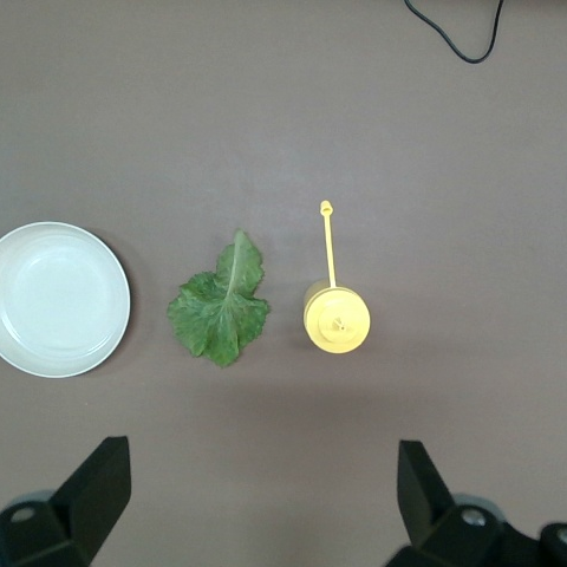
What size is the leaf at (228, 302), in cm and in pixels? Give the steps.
Actual span ≈ 14.0 cm
Edges: (185, 345), (263, 269)
Span in pixels = √((263 - 185)² + (345 - 269)²) = 109 px
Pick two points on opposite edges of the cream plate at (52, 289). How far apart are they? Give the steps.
Actual span ≈ 19.8 cm
Edges: (51, 222), (51, 377)
Span in pixels = 377 - 222 = 155 px
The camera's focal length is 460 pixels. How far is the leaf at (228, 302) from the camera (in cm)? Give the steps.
Depth = focal length · actual span / span in pixels = 460 · 14.0 / 109 = 59.1 cm
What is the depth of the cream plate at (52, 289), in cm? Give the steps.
Depth = focal length · actual span / span in pixels = 460 · 19.8 / 155 = 58.8 cm
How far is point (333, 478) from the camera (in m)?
0.614
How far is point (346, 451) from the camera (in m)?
0.612
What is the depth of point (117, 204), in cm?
58.9
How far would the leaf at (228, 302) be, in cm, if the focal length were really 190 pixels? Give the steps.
Depth = focal length · actual span / span in pixels = 190 · 14.0 / 109 = 24.4 cm
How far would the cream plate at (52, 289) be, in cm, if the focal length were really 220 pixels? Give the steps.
Depth = focal length · actual span / span in pixels = 220 · 19.8 / 155 = 28.1 cm
